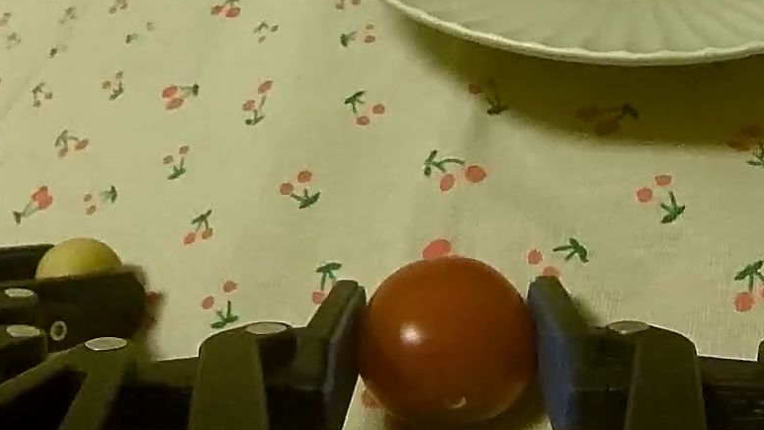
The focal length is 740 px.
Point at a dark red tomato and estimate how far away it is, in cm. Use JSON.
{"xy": [445, 330], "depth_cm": 11.9}
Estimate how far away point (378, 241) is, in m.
0.185
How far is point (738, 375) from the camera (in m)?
0.085
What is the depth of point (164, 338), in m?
0.177
